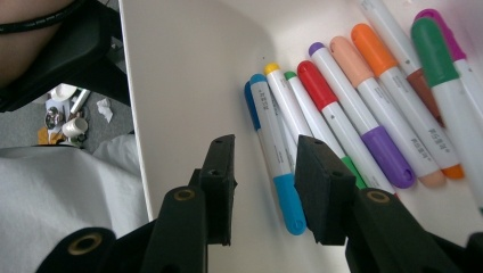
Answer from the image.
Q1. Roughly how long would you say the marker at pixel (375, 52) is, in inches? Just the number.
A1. 5.2

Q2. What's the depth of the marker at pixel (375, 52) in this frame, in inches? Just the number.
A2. 7.4

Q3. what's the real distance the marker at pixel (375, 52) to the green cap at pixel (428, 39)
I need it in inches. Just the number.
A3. 1.3

